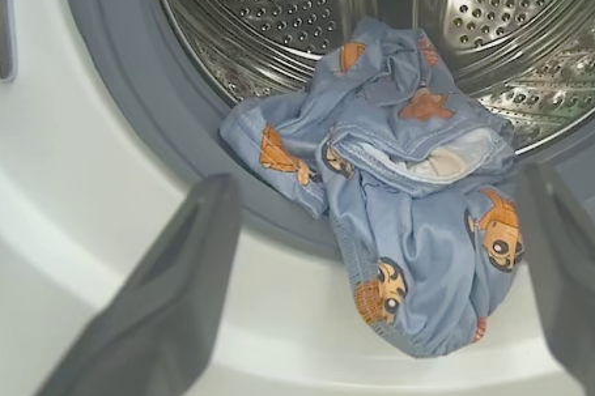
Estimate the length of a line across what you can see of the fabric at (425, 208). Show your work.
Physical size ≈ 17.7 cm
Endpoints: (317, 69), (499, 303)
Size in pixels = √((499 − 317)² + (303 − 69)²) = 296 px
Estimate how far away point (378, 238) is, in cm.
30.7
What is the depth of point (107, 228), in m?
0.329
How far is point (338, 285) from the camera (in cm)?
36.5
